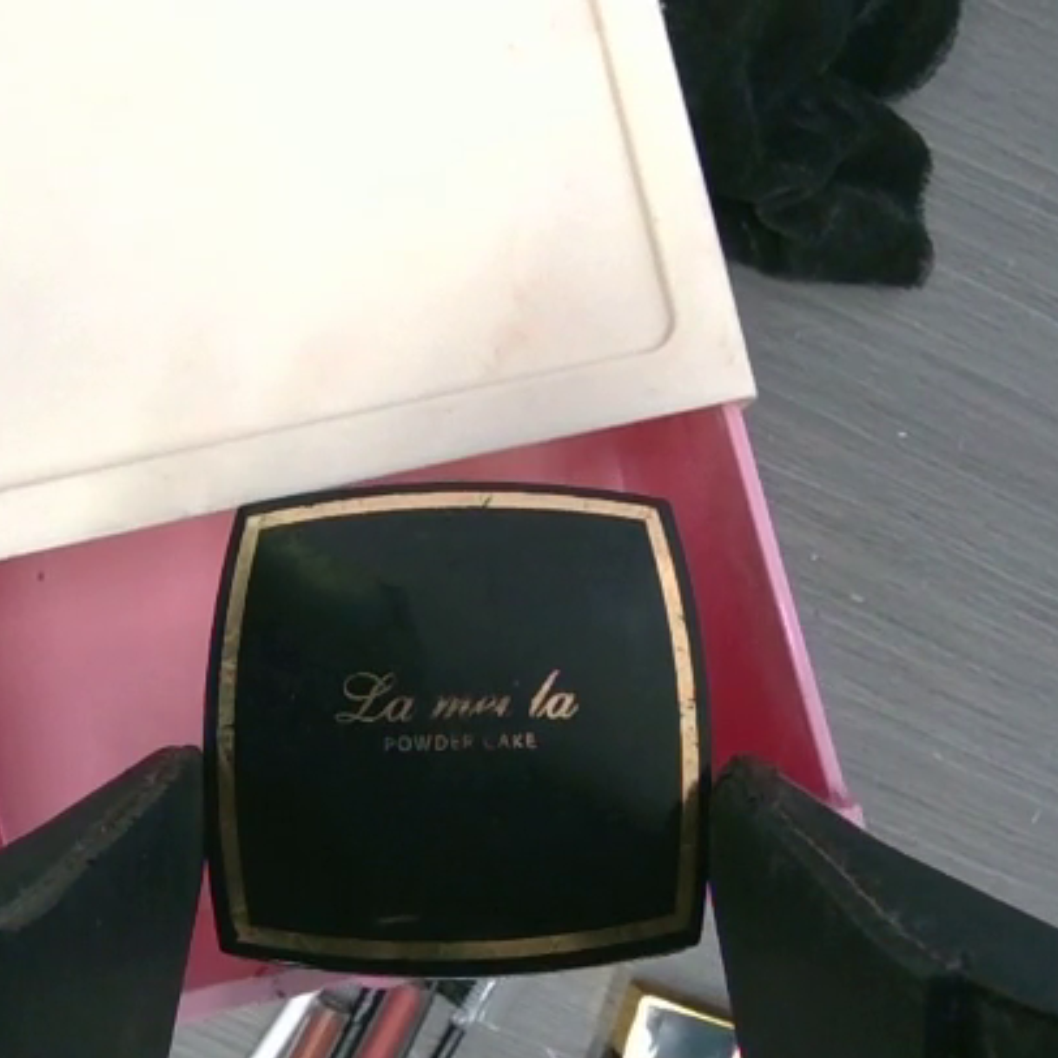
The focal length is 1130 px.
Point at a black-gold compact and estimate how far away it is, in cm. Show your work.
Position in the image: (452, 710)
Endpoints: (207, 729), (704, 729)
Span in the image = 704 - 207 = 497 px
Real span ≈ 6.1 cm
Depth = focal length * real span / span in the image = 1130 * 6.1 / 497 = 13.9 cm
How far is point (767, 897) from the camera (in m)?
0.115
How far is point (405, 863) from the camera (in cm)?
13.7
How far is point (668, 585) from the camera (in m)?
0.138
